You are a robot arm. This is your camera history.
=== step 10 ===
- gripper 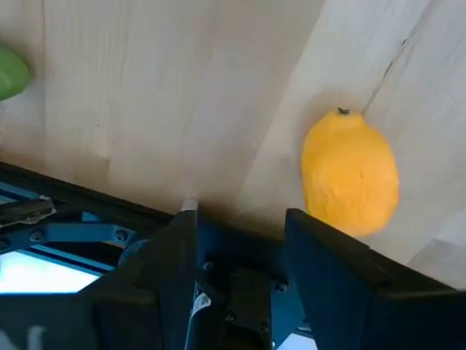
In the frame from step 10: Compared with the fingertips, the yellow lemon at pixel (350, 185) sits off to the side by 0.062 meters to the right.
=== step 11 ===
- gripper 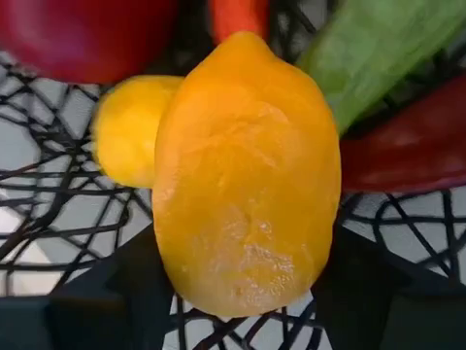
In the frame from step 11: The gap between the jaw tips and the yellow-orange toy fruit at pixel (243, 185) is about 0.044 meters.
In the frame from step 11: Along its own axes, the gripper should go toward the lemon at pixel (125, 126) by 0.042 meters to the left and 0.029 meters up.
